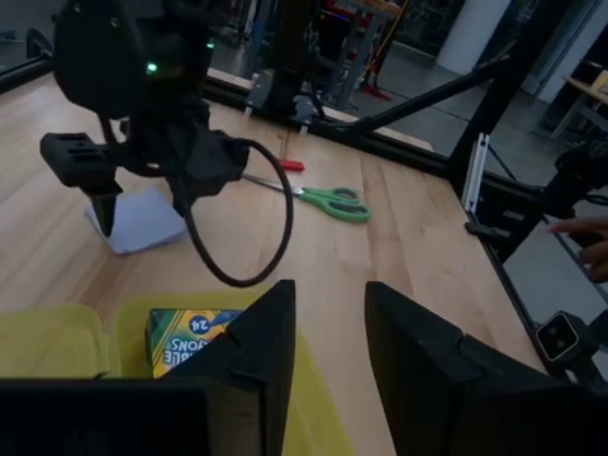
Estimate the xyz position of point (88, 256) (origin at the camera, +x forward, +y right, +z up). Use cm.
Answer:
(36.3, -19.3, -2.6)

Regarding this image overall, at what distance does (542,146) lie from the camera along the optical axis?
433.5cm

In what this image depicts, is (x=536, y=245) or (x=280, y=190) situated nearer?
(x=280, y=190)

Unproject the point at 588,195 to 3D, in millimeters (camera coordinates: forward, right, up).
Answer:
(820, 567, 64)

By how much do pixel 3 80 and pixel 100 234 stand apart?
31.6cm

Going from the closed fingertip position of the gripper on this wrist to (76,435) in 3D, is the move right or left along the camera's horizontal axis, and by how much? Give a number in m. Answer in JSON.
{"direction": "left", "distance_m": 0.028}

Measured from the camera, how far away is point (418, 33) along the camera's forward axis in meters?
5.160

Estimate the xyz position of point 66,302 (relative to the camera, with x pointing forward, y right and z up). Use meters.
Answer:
(0.318, -0.188, -0.059)

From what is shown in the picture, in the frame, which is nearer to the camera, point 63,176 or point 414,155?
point 63,176

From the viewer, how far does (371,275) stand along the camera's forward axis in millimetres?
481

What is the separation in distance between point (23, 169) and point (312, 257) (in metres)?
0.324

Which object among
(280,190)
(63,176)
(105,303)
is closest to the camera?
(63,176)

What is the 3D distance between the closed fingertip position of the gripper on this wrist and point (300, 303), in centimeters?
30.1

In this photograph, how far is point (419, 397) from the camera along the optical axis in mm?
72

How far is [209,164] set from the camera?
0.327 metres

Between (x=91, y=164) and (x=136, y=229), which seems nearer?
(x=91, y=164)

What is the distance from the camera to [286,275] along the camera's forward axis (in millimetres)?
431

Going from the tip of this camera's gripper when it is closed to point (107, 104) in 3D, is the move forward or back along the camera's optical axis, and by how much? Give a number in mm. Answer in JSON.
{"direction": "forward", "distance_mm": 145}

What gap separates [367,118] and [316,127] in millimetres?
106

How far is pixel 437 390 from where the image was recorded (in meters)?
0.065

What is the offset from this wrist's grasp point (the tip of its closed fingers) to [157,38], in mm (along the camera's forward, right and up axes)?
(146, -100, 139)

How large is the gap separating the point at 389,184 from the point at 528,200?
1.078ft

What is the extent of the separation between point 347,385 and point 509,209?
637 mm

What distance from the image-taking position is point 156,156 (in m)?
0.329

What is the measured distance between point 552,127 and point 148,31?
574.1 cm

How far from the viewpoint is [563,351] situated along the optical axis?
0.436 m

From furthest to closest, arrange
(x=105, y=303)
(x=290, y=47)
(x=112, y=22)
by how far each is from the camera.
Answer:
(x=290, y=47)
(x=105, y=303)
(x=112, y=22)
